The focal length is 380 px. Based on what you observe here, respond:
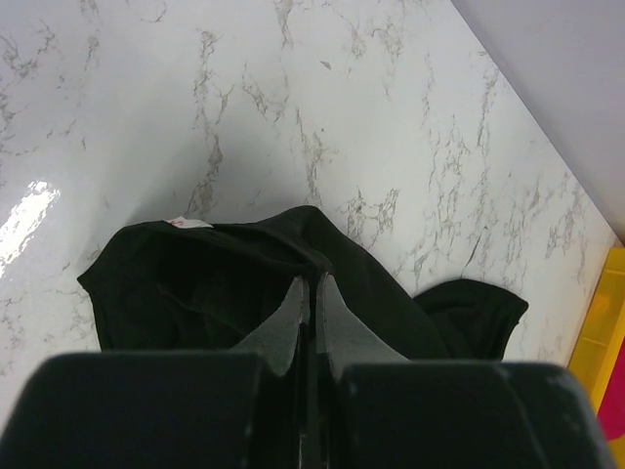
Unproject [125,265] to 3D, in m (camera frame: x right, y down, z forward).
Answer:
(-0.151, 0.023, 0.298)

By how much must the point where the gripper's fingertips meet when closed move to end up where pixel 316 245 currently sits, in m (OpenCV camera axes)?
(0.001, -0.009, 0.220)

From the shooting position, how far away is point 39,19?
0.261 m

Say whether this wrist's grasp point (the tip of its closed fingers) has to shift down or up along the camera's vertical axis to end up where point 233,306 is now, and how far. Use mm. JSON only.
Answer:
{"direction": "down", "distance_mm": 40}

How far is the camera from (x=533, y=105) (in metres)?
0.516

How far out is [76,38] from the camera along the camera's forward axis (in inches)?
10.69

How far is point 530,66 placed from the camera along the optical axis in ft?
1.528

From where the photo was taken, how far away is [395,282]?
0.424 m

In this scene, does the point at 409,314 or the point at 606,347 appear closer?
the point at 409,314

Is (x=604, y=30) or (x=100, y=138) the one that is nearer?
(x=100, y=138)

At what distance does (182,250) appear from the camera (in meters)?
0.314

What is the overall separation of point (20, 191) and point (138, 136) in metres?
0.089

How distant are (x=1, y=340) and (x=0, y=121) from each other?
153 mm

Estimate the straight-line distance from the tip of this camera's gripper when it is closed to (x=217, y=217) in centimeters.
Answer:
20.7

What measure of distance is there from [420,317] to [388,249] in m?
0.089

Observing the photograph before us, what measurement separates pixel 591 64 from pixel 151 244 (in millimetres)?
498

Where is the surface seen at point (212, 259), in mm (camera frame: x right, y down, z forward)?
(-88, 19, 318)

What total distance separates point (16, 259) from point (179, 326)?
0.127 metres

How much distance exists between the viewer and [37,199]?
271 mm

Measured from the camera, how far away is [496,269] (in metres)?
0.523

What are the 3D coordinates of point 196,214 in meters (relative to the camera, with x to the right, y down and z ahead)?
(-0.103, -0.018, 0.325)

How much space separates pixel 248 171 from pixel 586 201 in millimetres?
568

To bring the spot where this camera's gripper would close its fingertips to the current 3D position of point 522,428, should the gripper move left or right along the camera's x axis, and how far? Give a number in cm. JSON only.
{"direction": "right", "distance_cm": 1.8}

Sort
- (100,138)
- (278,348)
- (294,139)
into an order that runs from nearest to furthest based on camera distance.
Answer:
(278,348)
(100,138)
(294,139)

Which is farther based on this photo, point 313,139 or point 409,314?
point 409,314

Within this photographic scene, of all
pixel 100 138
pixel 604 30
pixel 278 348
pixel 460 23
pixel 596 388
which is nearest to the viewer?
pixel 278 348

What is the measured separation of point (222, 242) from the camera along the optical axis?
0.996ft
